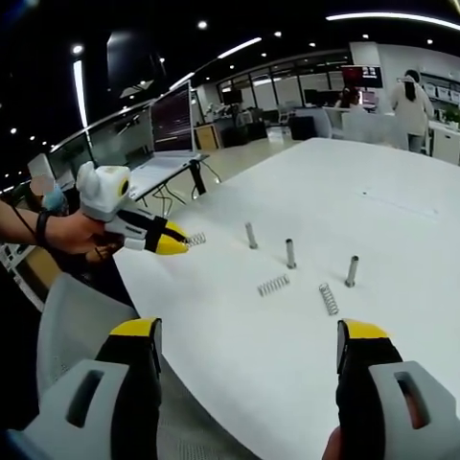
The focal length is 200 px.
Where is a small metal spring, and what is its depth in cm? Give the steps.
Pixel: (281, 282)
Endpoints: (259, 292), (288, 277)
Span in the image = sqrt((288 - 259)**2 + (292 - 277)**2) = 33 px
Actual span ~ 5.4 cm
Distance = focal length * actual span / span in the image = 200 * 5.4 / 33 = 32.7 cm
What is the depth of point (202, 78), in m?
4.798
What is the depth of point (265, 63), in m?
4.378
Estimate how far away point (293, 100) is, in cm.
475.9
